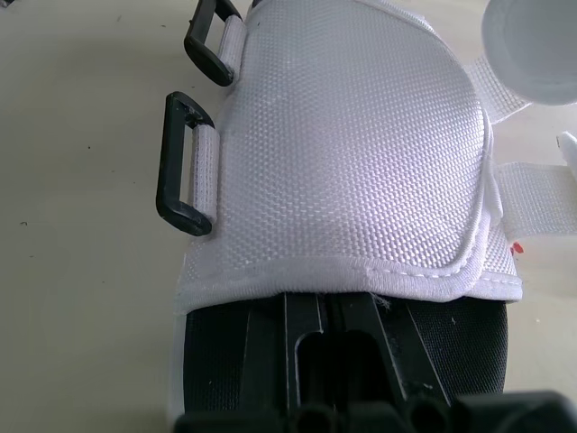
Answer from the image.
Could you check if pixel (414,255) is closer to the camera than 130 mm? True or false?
true
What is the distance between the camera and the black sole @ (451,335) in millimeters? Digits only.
86
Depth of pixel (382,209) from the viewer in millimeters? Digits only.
77
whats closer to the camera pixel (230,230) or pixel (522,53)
pixel (230,230)
